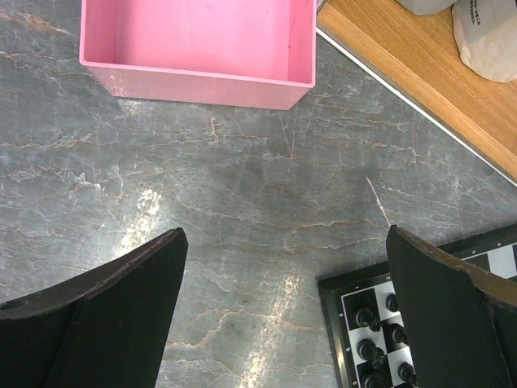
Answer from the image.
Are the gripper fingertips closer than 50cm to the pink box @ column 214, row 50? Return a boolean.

true

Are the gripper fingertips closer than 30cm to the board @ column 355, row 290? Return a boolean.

true

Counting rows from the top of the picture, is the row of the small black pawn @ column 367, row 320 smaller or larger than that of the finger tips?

larger

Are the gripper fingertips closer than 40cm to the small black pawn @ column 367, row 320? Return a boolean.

true

